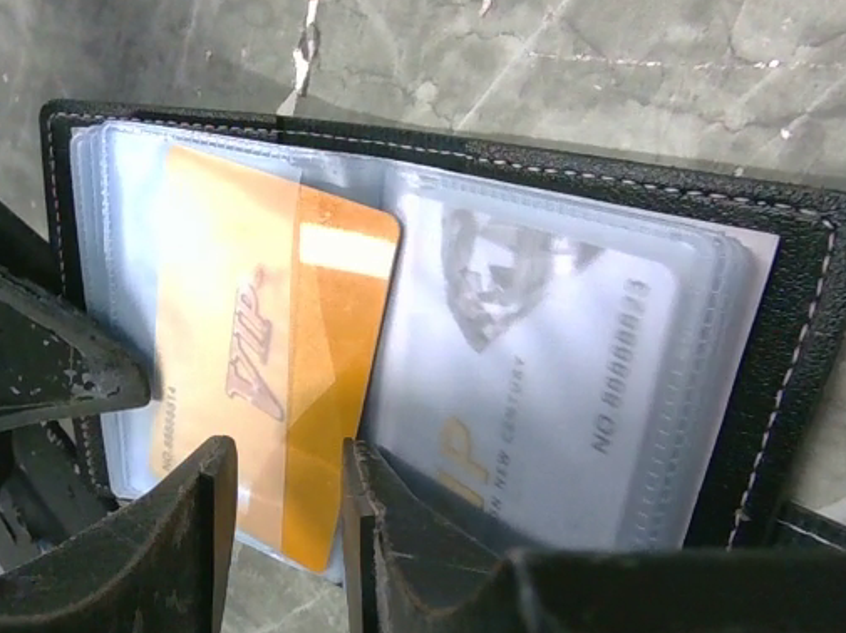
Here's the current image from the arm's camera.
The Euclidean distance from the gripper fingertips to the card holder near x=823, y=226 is 98 millimeters.
